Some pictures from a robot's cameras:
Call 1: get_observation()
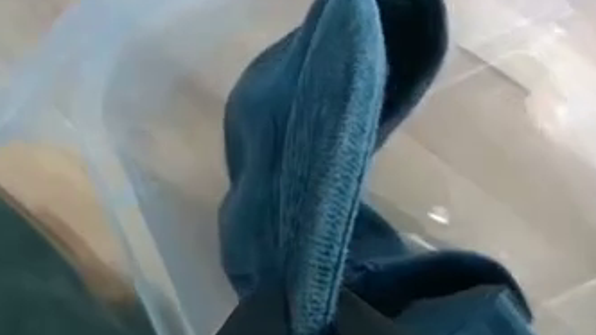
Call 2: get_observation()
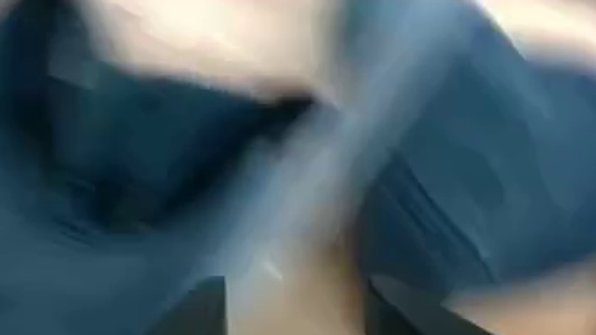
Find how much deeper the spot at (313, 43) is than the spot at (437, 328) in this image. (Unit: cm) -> 28.6 centimetres
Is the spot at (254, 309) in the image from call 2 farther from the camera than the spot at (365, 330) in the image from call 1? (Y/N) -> Y
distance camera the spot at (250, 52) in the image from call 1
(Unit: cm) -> 32.5 centimetres
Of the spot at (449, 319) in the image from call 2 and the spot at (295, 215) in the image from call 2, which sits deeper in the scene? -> the spot at (295, 215) in the image from call 2
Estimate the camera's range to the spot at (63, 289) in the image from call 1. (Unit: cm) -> 27.0 centimetres
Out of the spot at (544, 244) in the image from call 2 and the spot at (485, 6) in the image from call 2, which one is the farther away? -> the spot at (485, 6) in the image from call 2
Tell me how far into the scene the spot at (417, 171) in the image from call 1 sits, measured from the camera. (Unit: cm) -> 31.2 centimetres
